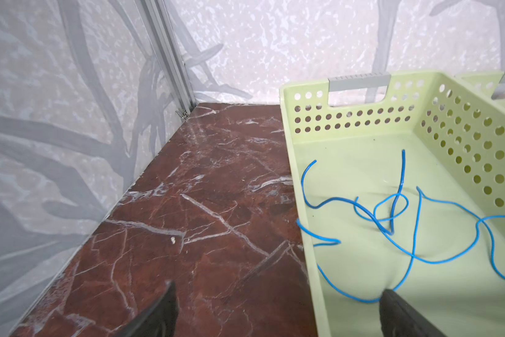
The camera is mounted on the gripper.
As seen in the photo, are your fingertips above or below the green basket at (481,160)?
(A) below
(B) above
(A)
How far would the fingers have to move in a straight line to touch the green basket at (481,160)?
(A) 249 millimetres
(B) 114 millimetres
(A)
